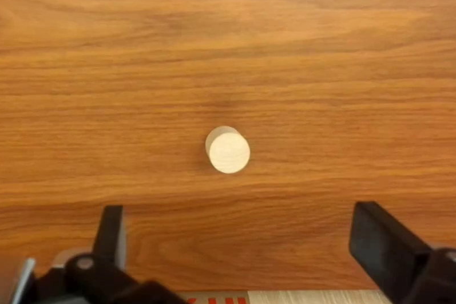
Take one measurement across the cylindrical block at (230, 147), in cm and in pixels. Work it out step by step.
True size ≈ 3.0 cm
Endpoints: (209, 158), (246, 140)
Apparent size = √((246 − 209)² + (158 − 140)²) = 41 px
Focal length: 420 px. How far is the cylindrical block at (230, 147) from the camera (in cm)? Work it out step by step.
Distance = focal length × true size ÷ apparent size = 420 × 3.0 ÷ 41 = 30.7 cm
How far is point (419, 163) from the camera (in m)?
0.337
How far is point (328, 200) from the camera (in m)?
0.348
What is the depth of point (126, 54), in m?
0.318
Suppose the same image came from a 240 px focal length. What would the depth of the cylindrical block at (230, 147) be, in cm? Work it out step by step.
Distance = focal length × true size ÷ apparent size = 240 × 3.0 ÷ 41 = 17.6 cm
